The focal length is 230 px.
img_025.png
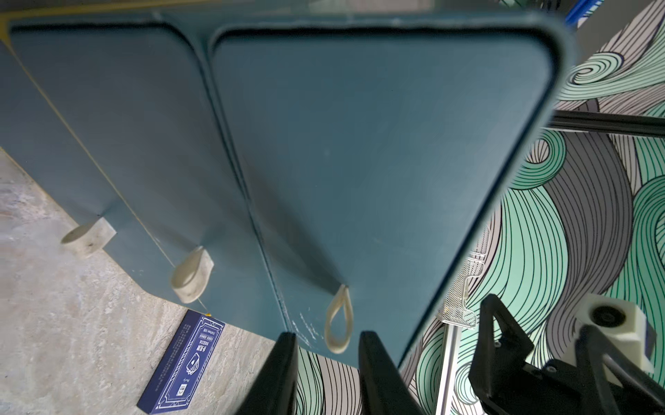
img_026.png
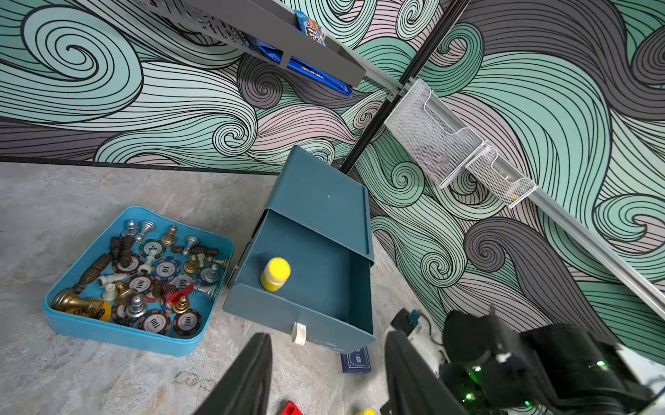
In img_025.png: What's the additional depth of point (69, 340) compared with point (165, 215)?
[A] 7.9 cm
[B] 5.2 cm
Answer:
[B] 5.2 cm
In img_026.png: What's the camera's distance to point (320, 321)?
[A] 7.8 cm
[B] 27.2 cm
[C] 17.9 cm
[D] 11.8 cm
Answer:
[B] 27.2 cm
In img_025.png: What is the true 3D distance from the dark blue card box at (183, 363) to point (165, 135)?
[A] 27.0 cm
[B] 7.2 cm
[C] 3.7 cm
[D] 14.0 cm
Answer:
[A] 27.0 cm
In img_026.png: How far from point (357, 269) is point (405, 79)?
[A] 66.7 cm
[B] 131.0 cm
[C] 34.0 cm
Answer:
[A] 66.7 cm
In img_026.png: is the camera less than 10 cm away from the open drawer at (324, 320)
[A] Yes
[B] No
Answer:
[B] No
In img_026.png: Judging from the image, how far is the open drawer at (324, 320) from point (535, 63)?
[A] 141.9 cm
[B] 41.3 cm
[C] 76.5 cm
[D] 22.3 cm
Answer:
[C] 76.5 cm
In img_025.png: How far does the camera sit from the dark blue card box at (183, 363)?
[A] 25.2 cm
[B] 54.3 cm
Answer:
[A] 25.2 cm
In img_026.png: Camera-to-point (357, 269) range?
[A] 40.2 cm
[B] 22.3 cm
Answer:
[A] 40.2 cm
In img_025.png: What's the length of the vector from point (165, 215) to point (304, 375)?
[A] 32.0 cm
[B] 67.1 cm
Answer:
[B] 67.1 cm
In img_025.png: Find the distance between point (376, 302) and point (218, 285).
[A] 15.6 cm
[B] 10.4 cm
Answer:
[B] 10.4 cm
